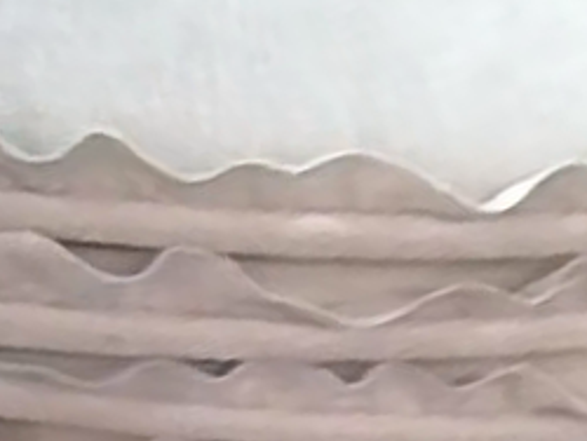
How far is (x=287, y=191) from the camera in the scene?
69.9cm

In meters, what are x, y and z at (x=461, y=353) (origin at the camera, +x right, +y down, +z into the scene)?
(0.083, 0.066, 0.753)

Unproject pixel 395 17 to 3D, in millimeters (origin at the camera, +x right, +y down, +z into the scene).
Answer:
(56, -113, 856)

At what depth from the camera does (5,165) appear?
66.2 centimetres

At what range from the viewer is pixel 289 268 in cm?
71.8

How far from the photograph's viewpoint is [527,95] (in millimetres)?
769

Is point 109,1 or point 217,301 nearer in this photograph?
point 217,301

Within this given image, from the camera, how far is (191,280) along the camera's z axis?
2.311ft

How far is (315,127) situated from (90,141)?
110 mm

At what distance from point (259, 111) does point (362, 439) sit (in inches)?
7.23

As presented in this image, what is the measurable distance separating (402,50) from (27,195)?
0.236m

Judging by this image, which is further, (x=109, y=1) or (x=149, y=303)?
(x=109, y=1)

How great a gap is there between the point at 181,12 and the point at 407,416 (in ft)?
0.786

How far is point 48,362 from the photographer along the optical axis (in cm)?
73.2

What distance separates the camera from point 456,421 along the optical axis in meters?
0.779

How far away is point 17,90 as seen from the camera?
2.263ft

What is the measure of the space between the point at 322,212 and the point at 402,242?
0.043 meters

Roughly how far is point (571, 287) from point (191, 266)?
196mm

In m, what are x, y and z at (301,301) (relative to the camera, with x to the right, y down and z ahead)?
(0.004, 0.039, 0.725)

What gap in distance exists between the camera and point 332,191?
704 mm
